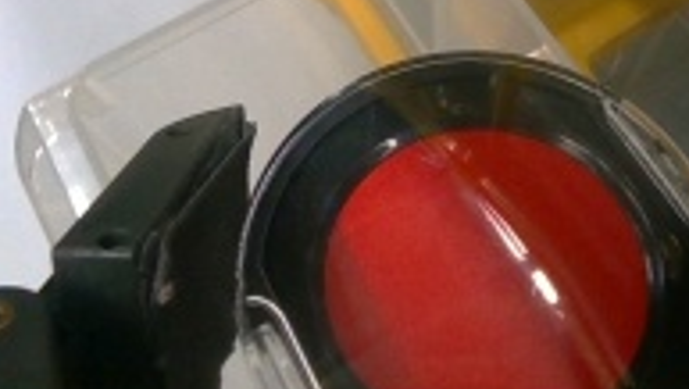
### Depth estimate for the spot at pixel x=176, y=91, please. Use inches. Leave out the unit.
4.9

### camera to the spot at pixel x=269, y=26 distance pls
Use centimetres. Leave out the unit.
12.7

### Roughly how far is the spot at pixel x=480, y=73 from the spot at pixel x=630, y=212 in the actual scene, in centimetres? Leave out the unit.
2.3

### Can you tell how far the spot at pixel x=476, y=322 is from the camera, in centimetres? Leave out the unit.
7.9

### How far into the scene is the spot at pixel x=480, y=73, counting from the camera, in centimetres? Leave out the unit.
9.0

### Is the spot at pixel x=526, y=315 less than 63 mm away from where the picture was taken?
no

